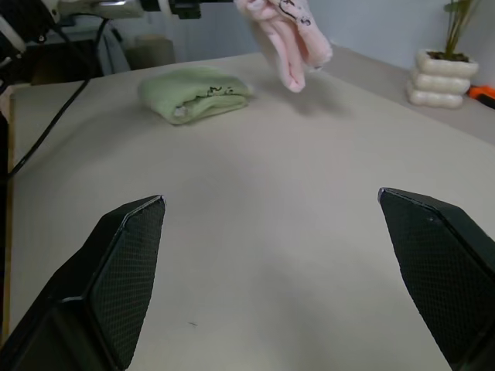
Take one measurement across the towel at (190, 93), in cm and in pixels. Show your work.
Real span: about 16.2 cm
Edge pixels: (147, 106), (240, 80)
Apparent span = sqrt((240 - 147)^2 + (106 - 80)^2) = 97 px
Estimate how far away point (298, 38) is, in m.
0.422
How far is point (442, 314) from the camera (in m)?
0.069
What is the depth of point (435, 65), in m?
0.510
